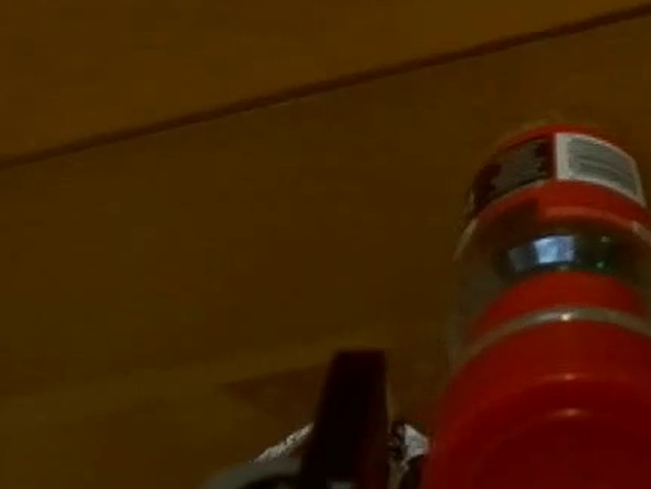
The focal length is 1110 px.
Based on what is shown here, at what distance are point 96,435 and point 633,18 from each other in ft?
0.68

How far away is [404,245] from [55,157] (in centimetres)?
10.0

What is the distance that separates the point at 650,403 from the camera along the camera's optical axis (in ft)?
0.55

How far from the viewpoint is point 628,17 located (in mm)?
277

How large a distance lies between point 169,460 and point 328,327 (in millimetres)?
73

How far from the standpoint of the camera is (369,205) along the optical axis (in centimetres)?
31.1

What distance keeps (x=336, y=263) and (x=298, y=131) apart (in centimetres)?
4.0

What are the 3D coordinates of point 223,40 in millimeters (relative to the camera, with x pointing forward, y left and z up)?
(299, 26, 54)

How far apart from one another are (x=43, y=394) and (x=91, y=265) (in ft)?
0.16

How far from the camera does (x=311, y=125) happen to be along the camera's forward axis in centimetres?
30.4

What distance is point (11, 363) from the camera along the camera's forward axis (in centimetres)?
35.4

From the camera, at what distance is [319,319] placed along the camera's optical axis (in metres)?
0.33

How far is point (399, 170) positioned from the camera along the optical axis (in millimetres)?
305

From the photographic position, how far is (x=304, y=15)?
0.29m

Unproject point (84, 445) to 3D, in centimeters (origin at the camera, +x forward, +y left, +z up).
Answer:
(36.2, 7.4, -6.3)

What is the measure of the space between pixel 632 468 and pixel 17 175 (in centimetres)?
21.2

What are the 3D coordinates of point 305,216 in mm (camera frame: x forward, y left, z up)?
(316, 5, 8)

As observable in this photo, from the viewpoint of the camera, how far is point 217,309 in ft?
1.09
